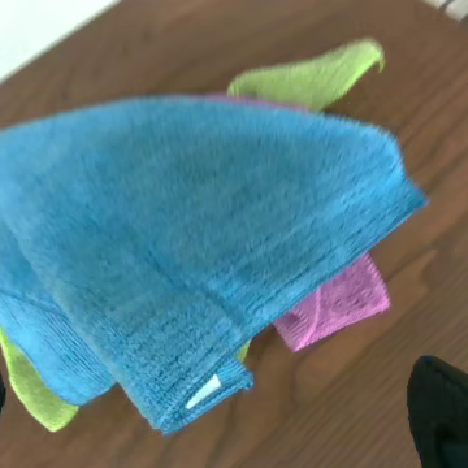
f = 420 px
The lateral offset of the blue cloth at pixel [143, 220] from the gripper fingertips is 3 centimeters left.
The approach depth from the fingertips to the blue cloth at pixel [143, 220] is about 14 centimeters.
